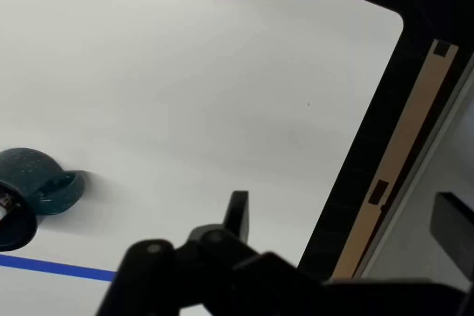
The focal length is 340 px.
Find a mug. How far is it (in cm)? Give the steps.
Pixel: (21, 172)
Edges: (30, 148), (30, 240)
Size in pixels = 240 - 148 = 92 px
True size ≈ 12.1 cm
Distance = focal length * true size / size in pixels = 340 * 12.1 / 92 = 44.7 cm
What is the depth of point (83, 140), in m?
0.460
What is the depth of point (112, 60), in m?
0.416
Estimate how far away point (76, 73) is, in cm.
42.0
